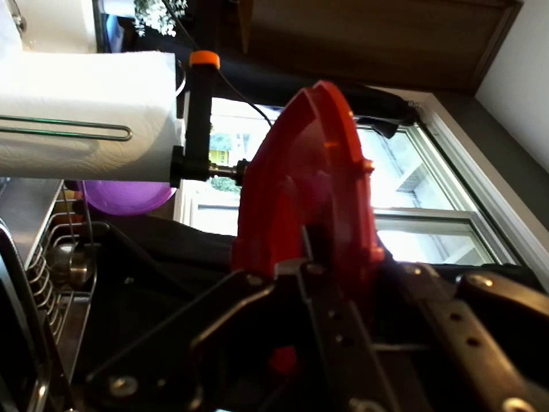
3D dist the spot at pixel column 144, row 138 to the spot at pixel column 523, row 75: 72.1 in
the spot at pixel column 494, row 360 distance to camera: 3.2 in
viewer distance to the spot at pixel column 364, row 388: 2.9 in
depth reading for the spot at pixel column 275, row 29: 69.2 in
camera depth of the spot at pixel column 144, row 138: 16.5 in
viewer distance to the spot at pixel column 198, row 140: 16.5 in
